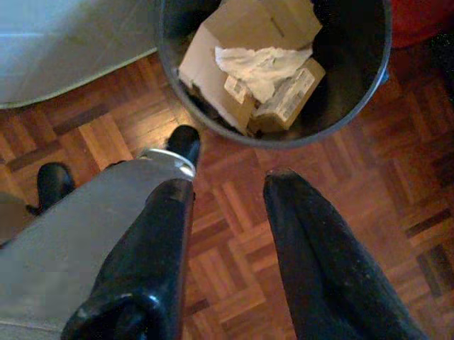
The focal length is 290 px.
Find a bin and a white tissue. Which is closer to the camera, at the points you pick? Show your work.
Bin: pixel (352, 44), depth ≈ 41.9 cm
White tissue: pixel (262, 67), depth ≈ 49.6 cm
Depths: 41.9 < 49.6
Answer: bin
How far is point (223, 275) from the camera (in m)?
0.69
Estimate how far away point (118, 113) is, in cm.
63.9
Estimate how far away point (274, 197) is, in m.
0.09
